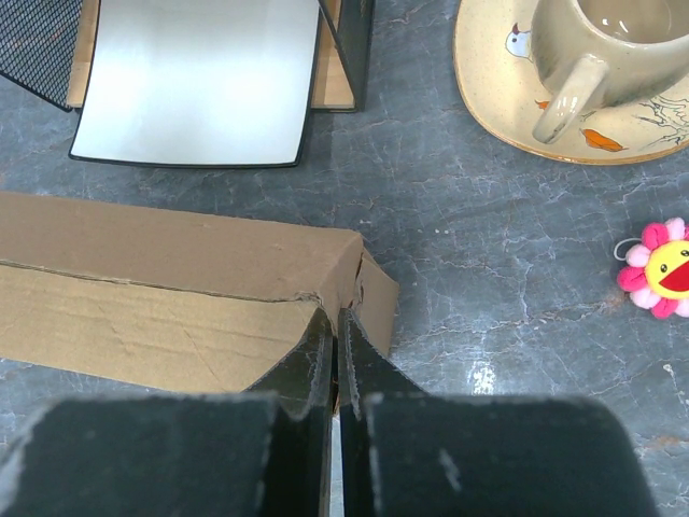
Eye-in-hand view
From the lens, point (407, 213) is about 13.3 in away.
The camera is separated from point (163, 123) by 14.2 in.
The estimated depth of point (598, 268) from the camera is 12.0 in.
